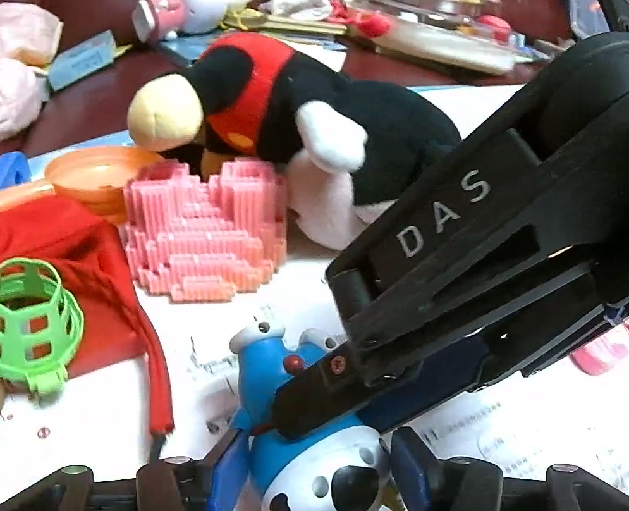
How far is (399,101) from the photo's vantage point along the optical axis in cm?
24.7

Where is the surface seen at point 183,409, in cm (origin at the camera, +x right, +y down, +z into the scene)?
(-6.1, 7.0, 20.5)

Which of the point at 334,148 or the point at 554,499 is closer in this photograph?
the point at 554,499

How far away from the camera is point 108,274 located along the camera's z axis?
24.6cm

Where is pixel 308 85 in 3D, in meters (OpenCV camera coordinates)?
(-0.003, -0.090, 0.238)

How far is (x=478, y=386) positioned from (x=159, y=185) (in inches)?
7.23

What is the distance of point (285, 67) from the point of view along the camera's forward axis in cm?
24.4

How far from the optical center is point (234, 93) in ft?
0.782

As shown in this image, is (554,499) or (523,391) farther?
(523,391)

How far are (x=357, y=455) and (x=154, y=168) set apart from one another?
0.641ft

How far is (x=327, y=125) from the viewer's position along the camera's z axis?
0.214 metres

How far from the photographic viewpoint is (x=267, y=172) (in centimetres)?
25.6

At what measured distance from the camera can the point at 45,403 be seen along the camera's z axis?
198 mm

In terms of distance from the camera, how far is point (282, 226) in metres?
0.264

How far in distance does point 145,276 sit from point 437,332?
7.74 inches

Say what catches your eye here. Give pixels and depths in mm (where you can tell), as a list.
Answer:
- black plush (329,114): 218 mm
- orange pan (89,183)
- pink block model (209,227): 250 mm
- green plastic cage (23,316): 177 mm

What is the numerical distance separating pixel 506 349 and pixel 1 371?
8.29 inches

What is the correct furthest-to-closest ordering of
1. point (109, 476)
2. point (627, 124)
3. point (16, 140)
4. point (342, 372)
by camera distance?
point (16, 140) > point (109, 476) > point (342, 372) > point (627, 124)
